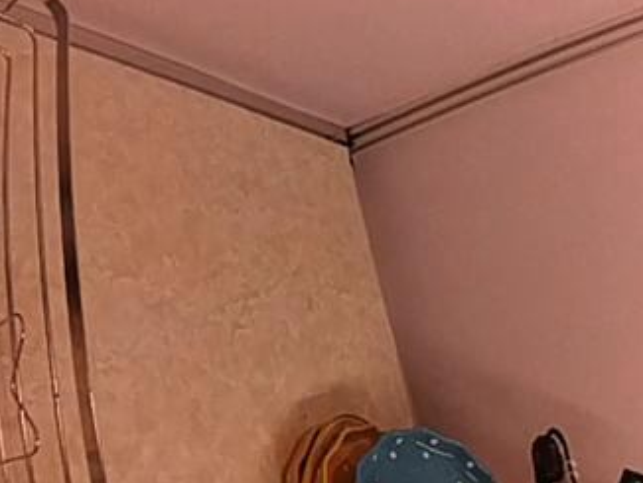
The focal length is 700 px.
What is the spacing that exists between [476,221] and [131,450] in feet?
2.009

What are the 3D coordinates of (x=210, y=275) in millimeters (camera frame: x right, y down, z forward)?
(-108, 32, 671)

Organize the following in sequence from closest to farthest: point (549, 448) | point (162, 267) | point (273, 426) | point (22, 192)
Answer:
point (22, 192) → point (162, 267) → point (273, 426) → point (549, 448)

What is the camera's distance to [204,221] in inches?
27.18

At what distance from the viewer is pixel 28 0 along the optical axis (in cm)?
55.7

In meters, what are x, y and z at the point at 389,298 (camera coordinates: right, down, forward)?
(0.101, 0.085, 1.033)

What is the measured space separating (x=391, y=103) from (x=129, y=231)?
51.4cm

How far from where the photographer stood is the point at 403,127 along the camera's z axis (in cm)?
103.3

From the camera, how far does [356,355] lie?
840mm

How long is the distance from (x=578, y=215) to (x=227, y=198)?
467 mm

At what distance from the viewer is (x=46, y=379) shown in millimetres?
478

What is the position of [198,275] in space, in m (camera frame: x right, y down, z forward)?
(-0.118, 0.031, 0.659)

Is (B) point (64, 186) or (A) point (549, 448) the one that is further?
(A) point (549, 448)

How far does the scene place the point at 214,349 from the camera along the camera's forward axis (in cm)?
64.0

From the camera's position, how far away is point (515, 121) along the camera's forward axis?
94.9cm

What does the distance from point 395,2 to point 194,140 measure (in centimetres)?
25.8

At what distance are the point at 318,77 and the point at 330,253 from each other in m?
0.222

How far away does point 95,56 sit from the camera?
0.625 metres

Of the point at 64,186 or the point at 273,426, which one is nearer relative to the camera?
the point at 64,186

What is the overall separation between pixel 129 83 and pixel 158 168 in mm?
90

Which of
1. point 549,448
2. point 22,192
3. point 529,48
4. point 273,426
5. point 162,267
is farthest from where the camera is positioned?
point 529,48

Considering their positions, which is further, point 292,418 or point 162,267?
point 292,418

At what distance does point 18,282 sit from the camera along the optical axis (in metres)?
0.487
